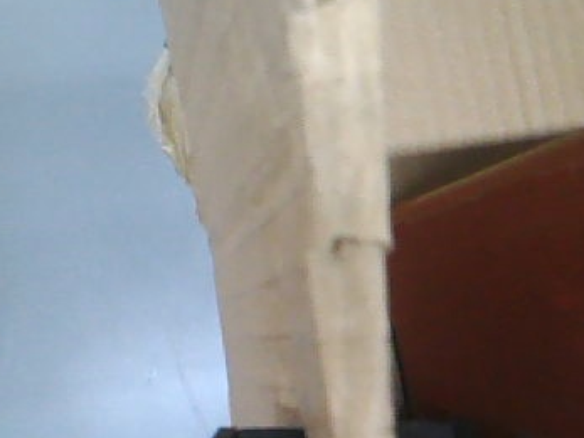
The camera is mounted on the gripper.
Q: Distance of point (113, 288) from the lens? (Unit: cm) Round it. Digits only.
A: 110
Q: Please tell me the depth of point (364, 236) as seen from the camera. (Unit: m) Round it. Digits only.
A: 0.09
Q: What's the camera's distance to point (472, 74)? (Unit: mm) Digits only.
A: 281
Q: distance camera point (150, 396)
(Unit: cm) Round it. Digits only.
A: 108
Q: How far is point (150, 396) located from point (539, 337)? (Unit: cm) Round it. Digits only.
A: 95
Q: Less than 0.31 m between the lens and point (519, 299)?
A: Yes.
